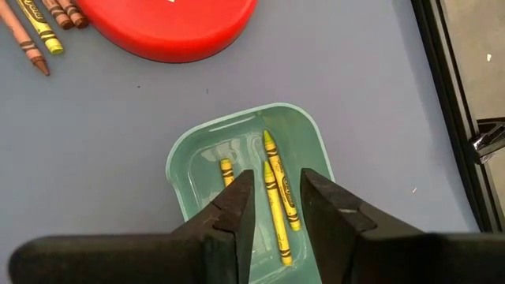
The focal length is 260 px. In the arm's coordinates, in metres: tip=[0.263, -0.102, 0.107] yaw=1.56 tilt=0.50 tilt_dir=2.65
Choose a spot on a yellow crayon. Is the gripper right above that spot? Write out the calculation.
Yellow crayon: at (271, 148)
Spot straight below the gripper: (231, 175)
Gap right in the image: about 0.032 m
Gap up in the image: about 0.023 m
Image right, in the arm's axes = (cos(yaw), sin(yaw)) = (cos(1.56), sin(1.56)) = (0.011, 1.000)
Image up, in the arm's axes = (-sin(yaw), cos(yaw)) = (-1.000, 0.011)
Move = gap right * image right + gap up * image up = 0.032 * (0.011, 1.000) + 0.023 * (-1.000, 0.011) = (-0.023, 0.032) m
Target = tip + move = (0.263, -0.102) + (-0.023, 0.032) = (0.240, -0.070) m
Length of the move = sqrt((-0.023)^2 + 0.032^2) = 0.039 m
Lined up (within 0.02 m)? 0.039 >= 0.02, so no
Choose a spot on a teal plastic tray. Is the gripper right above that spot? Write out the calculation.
Teal plastic tray: at (226, 137)
Spot straight below the gripper: (231, 175)
Gap right in the image: about -0.005 m
Gap up in the image: about 0.032 m
Image right, in the arm's axes = (cos(yaw), sin(yaw)) = (cos(1.56), sin(1.56)) = (0.011, 1.000)
Image up, in the arm's axes = (-sin(yaw), cos(yaw)) = (-1.000, 0.011)
Move = gap right * image right + gap up * image up = -0.005 * (0.011, 1.000) + 0.032 * (-1.000, 0.011) = (-0.032, -0.005) m
Target = tip + move = (0.263, -0.102) + (-0.032, -0.005) = (0.231, -0.107) m
Length of the move = sqrt((-0.032)^2 + (-0.005)^2) = 0.032 m
Lined up (within 0.02 m)? 0.032 >= 0.02, so no
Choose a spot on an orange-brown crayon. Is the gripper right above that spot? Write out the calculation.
Orange-brown crayon: at (21, 36)
Spot straight below the gripper: (231, 175)
Gap right in the image: about -0.149 m
Gap up in the image: about 0.096 m
Image right, in the arm's axes = (cos(yaw), sin(yaw)) = (cos(1.56), sin(1.56)) = (0.011, 1.000)
Image up, in the arm's axes = (-sin(yaw), cos(yaw)) = (-1.000, 0.011)
Move = gap right * image right + gap up * image up = -0.149 * (0.011, 1.000) + 0.096 * (-1.000, 0.011) = (-0.098, -0.148) m
Target = tip + move = (0.263, -0.102) + (-0.098, -0.148) = (0.165, -0.250) m
Length of the move = sqrt((-0.098)^2 + (-0.148)^2) = 0.178 m
Lined up (within 0.02 m)? 0.178 >= 0.02, so no
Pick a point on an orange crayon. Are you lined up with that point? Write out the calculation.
Orange crayon: at (80, 20)
Spot straight below the gripper: (231, 175)
Gap right in the image: about -0.115 m
Gap up in the image: about 0.114 m
Image right, in the arm's axes = (cos(yaw), sin(yaw)) = (cos(1.56), sin(1.56)) = (0.011, 1.000)
Image up, in the arm's axes = (-sin(yaw), cos(yaw)) = (-1.000, 0.011)
Move = gap right * image right + gap up * image up = -0.115 * (0.011, 1.000) + 0.114 * (-1.000, 0.011) = (-0.115, -0.114) m
Target = tip + move = (0.263, -0.102) + (-0.115, -0.114) = (0.148, -0.216) m
Length of the move = sqrt((-0.115)^2 + (-0.114)^2) = 0.162 m
Lined up (within 0.02 m)? 0.162 >= 0.02, so no
